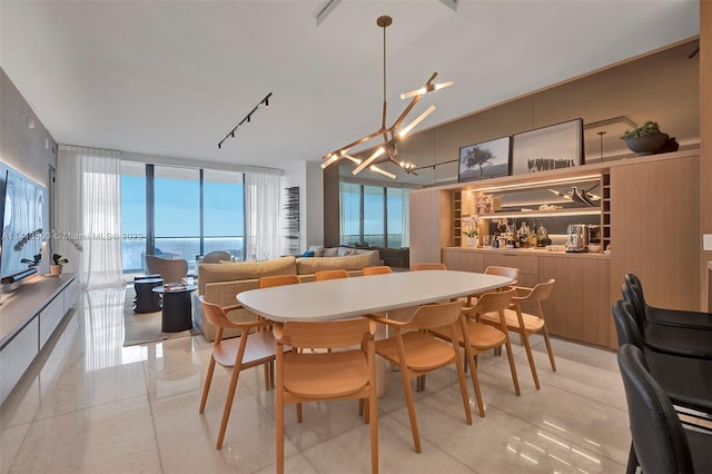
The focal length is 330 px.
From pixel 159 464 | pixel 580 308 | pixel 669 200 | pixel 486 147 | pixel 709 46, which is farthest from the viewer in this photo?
pixel 486 147

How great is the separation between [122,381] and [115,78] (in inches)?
130

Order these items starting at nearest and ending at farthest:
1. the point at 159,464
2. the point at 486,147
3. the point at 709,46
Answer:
the point at 159,464
the point at 709,46
the point at 486,147

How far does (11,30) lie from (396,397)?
4464mm

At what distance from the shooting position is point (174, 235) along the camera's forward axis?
8734 millimetres

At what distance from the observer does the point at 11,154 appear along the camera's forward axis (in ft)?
12.5

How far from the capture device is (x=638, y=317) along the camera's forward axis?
177 centimetres

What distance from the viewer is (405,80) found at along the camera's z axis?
3.85 meters

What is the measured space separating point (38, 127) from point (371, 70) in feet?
17.1

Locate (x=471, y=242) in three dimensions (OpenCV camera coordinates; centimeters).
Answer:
(172, 7, 493)

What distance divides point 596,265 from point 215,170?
8253mm

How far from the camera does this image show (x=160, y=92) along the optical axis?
4.18 m

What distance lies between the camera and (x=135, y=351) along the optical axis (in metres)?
3.35

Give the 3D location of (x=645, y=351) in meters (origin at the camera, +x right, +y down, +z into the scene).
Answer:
(1.44, 0.56, 1.63)

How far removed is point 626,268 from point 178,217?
11.1 meters

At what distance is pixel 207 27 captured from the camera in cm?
285

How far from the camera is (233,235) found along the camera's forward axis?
347 inches

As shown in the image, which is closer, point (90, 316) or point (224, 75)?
point (224, 75)

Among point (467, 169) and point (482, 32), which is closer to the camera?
point (482, 32)

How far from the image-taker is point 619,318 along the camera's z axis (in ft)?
4.47

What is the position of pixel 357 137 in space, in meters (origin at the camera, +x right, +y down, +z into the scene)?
(0.03, -1.86, 6.15)

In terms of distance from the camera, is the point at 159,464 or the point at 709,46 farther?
the point at 709,46

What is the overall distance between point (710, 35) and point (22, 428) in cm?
534
